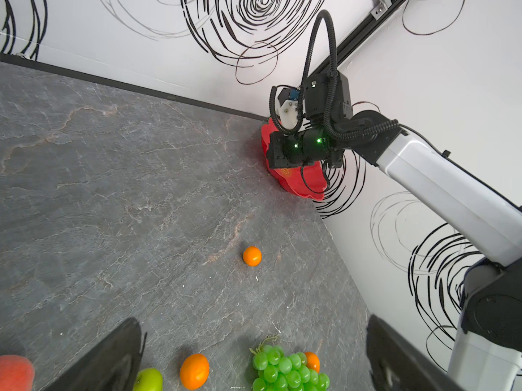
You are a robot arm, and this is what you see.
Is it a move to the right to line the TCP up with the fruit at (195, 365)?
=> no
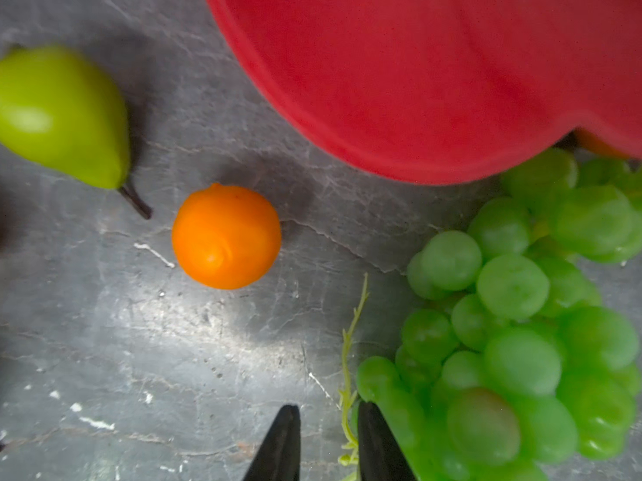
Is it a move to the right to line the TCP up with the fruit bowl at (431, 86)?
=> yes
